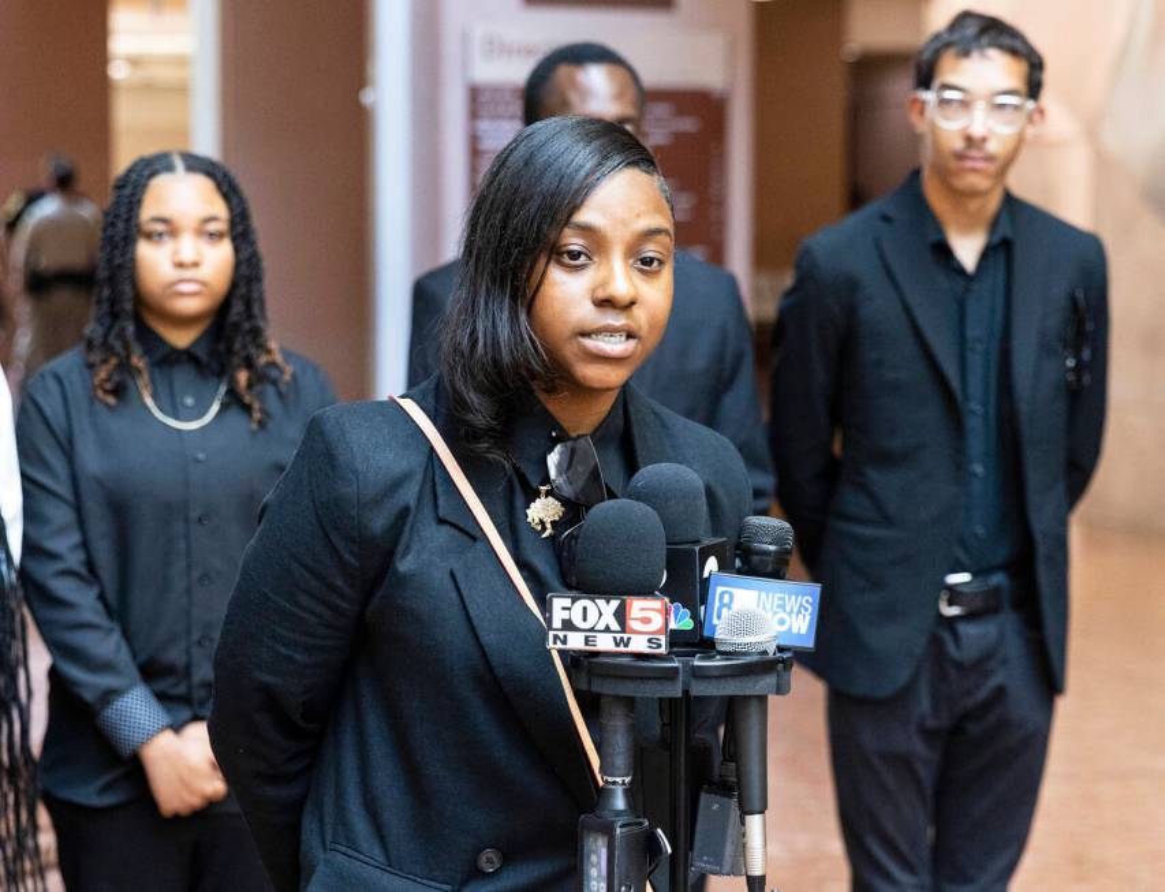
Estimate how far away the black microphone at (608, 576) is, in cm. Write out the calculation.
Edges: (612, 499), (612, 654)
Real span parallel to the image plane: about 16.3 cm
Span in pixels = 654 - 499 = 155 px
Focal length: about 1960 px
Distance = focal length * real span / span in pixels = 1960 * 16.3 / 155 = 206.1 cm
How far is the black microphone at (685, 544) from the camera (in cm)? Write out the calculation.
Edges: (646, 467), (699, 643)
Real span parallel to the image plane: about 20.9 cm
Span in pixels = sqrt((699 - 646)^2 + (643 - 467)^2) = 184 px
Distance = focal length * real span / span in pixels = 1960 * 20.9 / 184 = 222.6 cm
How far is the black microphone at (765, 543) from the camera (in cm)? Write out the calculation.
Edges: (765, 516), (765, 577)
Real span parallel to the image plane: about 7.0 cm
Span in pixels = 577 - 516 = 61 px
Distance = focal length * real span / span in pixels = 1960 * 7.0 / 61 = 224.9 cm
